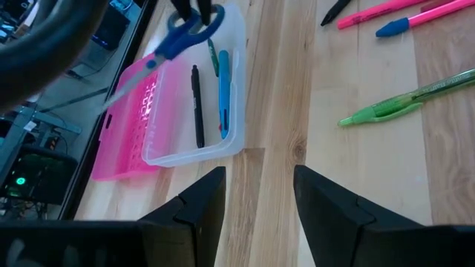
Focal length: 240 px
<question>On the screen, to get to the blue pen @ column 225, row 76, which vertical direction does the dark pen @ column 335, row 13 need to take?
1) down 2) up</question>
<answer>1)</answer>
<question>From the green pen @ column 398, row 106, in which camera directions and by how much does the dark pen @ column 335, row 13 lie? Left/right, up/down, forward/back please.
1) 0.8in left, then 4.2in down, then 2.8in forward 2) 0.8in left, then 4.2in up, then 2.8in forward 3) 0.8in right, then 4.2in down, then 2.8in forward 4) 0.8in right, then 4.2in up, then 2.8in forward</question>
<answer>2)</answer>
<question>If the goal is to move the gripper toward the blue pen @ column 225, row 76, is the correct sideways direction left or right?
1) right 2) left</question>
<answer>2)</answer>
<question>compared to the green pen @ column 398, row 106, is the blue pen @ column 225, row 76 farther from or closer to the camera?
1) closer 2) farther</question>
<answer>2)</answer>
